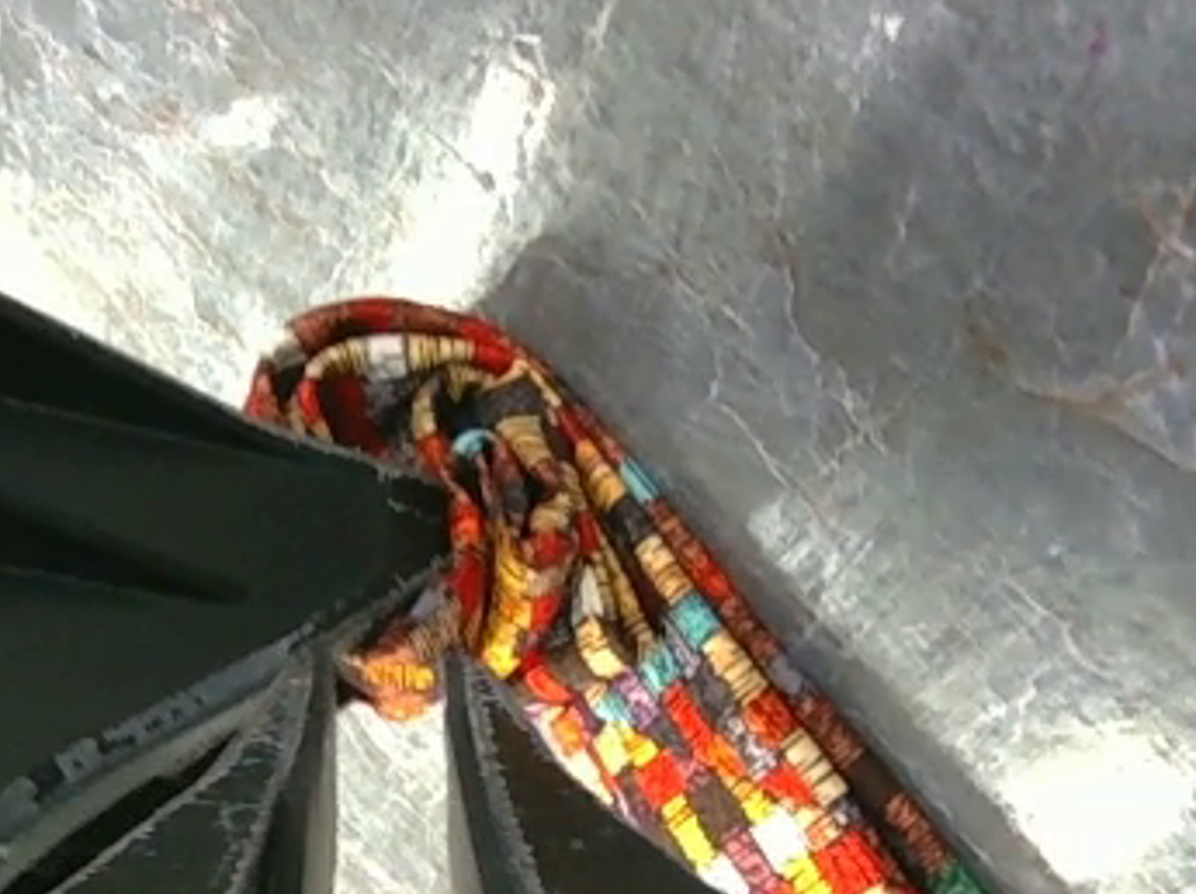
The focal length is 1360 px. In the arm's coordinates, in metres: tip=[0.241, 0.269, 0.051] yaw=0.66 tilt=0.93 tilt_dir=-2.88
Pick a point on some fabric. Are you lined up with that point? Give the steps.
Fabric: pixel (674, 708)
Where the gripper would land, going straight down: (602, 580)
Gap right in the picture ≈ 0.012 m
Gap up in the picture ≈ -0.014 m
Picture right, in the arm's axes = (cos(yaw), sin(yaw)) = (cos(0.66), sin(0.66)) = (0.790, 0.613)
Picture up, in the arm's axes = (-sin(yaw), cos(yaw)) = (-0.613, 0.790)
Move = gap right × picture right + gap up × picture up = 0.012 × (0.790, 0.613) + (-0.014) × (-0.613, 0.790) = (0.018, -0.004) m
Goal = tip + move = (0.241, 0.269) + (0.018, -0.004) = (0.259, 0.265) m
Distance to move = √(0.018² + (-0.004)²) = 0.018 m
Lined up (within 0.02 m)? 0.018 < 0.02, so yes
